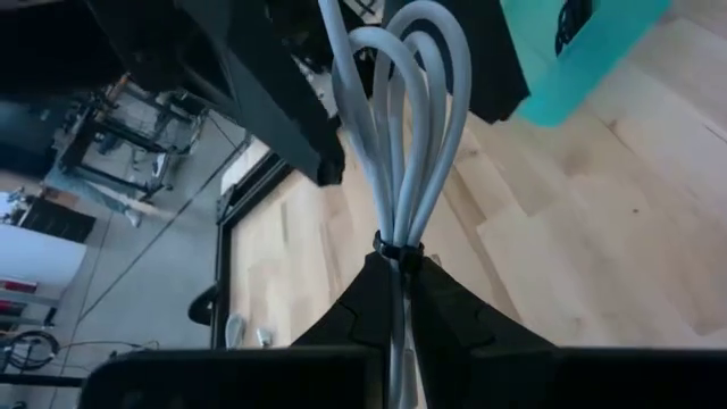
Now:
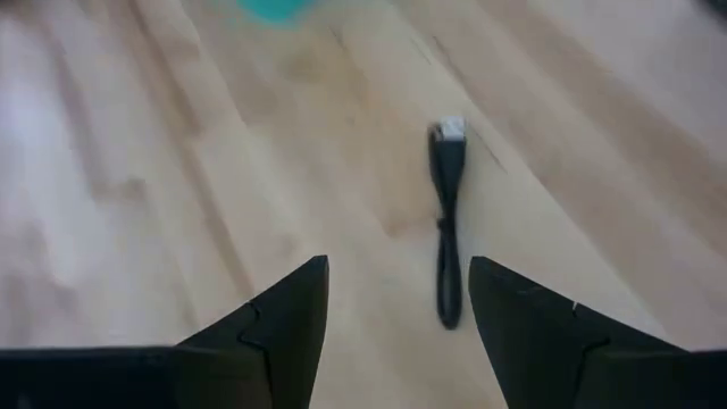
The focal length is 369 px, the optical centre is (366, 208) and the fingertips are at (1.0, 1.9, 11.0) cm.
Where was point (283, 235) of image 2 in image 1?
[572, 317]
